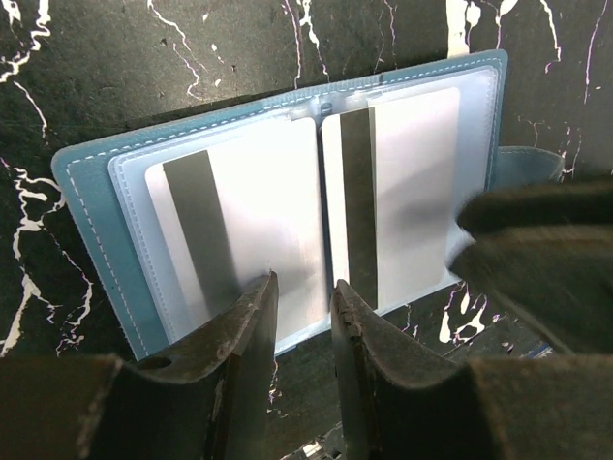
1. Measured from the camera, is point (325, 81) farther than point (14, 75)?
yes
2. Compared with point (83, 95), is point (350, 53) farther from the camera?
yes
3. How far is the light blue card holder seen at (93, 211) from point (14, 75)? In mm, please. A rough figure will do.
37
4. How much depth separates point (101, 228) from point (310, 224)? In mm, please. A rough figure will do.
30
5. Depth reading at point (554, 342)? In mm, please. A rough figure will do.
107
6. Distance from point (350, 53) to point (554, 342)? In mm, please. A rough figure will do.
104
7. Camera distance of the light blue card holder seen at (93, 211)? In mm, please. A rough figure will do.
115
